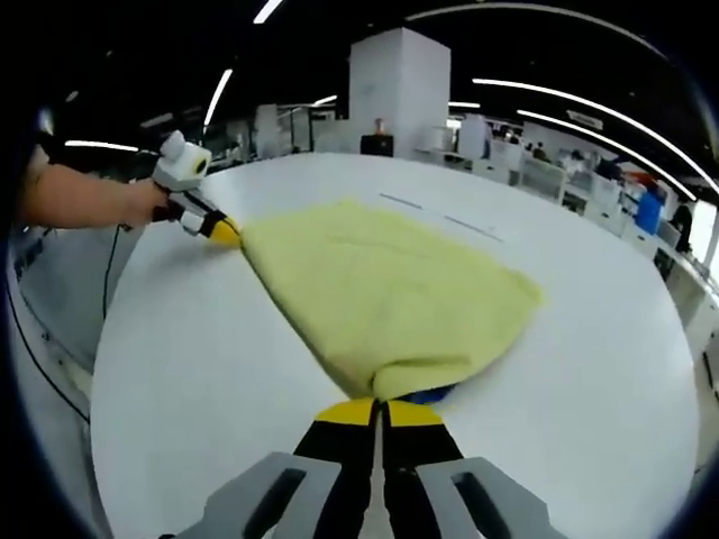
Identify whichever of the white pillar located at (399, 90) and the garment located at (389, 292) lies farther from the camera.
=> white pillar
I'd like to know which is nearer the camera: the surface at (182, 309) or the surface at (417, 126).
=> surface at (182, 309)
Please report the distance between the lens and the surface at (412, 126). Answer in m. Leave out the unit.
=> 2.408
distance from camera to the surface at (299, 348) (m)? Leave out the unit.
=> 0.158
